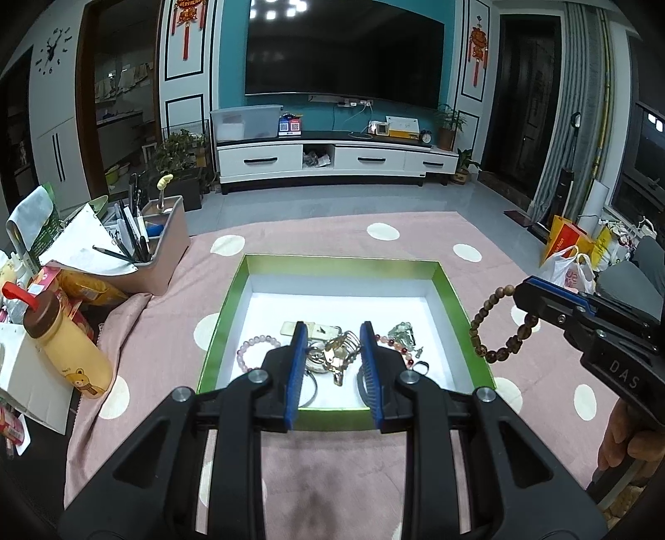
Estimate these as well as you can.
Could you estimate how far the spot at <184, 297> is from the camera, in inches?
about 13.9 inches
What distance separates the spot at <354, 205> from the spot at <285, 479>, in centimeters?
about 163.9 centimeters
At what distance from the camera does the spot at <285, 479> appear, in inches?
about 6.9 inches
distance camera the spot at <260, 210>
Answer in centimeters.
about 155.1 centimeters
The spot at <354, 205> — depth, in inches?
about 66.5 inches
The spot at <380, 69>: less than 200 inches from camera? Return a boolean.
true
